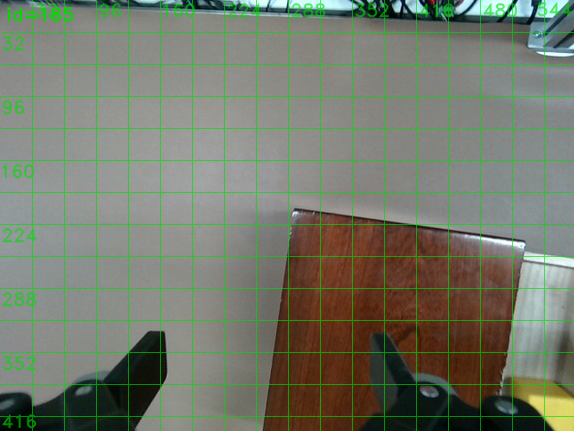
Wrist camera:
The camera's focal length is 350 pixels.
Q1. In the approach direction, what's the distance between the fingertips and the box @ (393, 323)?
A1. 0.227m

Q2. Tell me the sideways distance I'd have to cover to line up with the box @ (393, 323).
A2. right 0.129m

